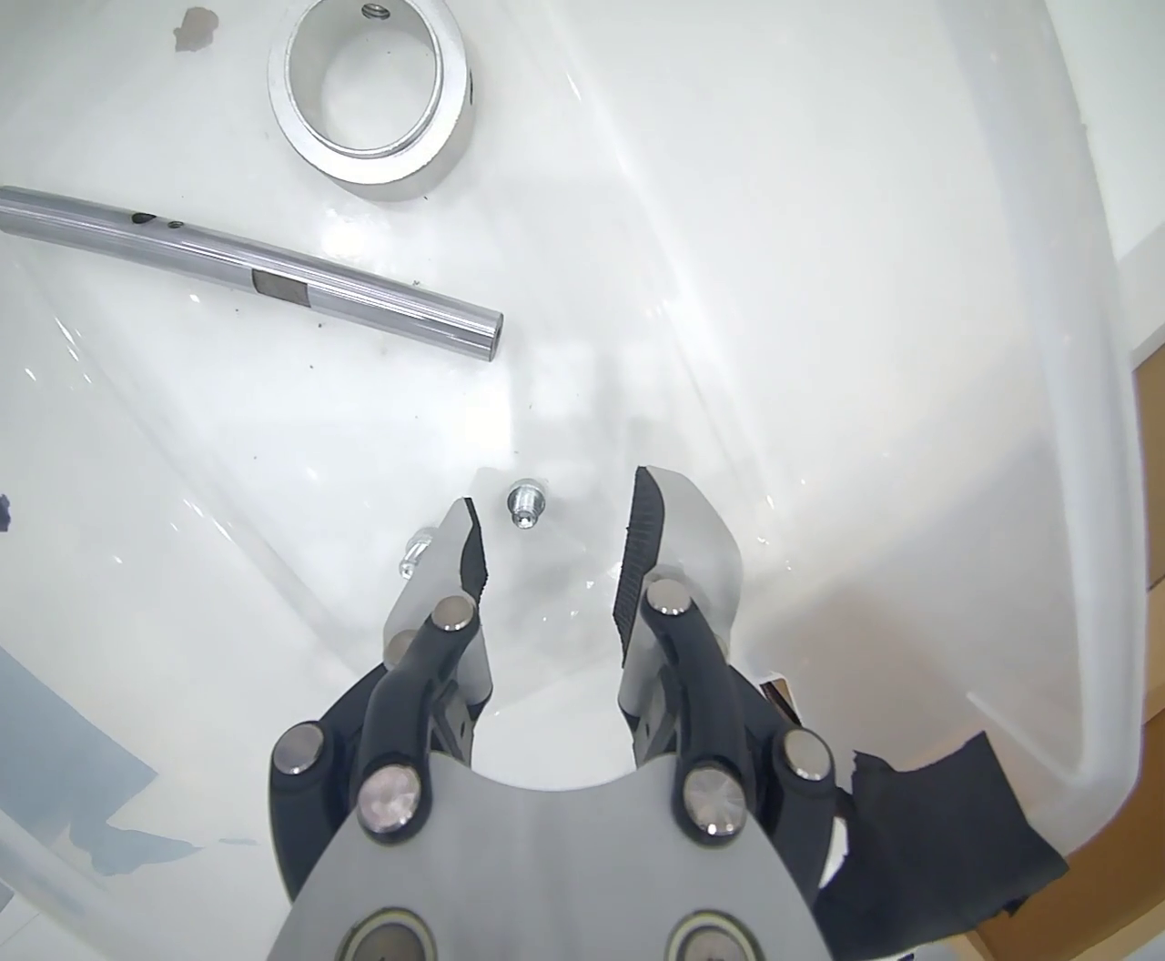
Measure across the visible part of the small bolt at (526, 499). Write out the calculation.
Actual size ≈ 1.7 cm
Opposite edges: (526, 479), (526, 529)
Size in pixels = 529 − 479 = 50 px
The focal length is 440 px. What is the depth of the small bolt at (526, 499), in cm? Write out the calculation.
Depth = focal length × actual size ÷ size in pixels = 440 × 1.7 ÷ 50 = 15.0 cm
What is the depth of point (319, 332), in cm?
13.7
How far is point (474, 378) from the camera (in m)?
0.14
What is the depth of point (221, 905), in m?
0.24
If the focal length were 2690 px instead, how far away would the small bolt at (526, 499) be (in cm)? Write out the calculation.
Depth = focal length × actual size ÷ size in pixels = 2690 × 1.7 ÷ 50 = 91.5 cm
